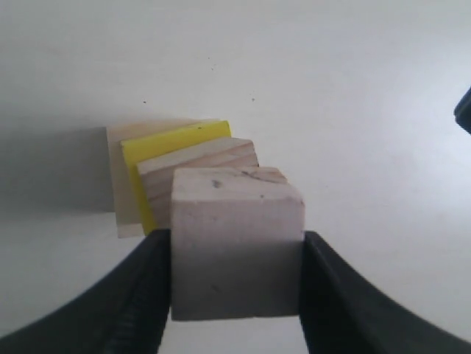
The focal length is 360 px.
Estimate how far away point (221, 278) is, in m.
0.109
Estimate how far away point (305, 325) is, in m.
0.106
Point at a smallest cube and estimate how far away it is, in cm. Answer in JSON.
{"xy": [238, 217], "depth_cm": 10.8}
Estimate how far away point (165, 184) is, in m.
0.146
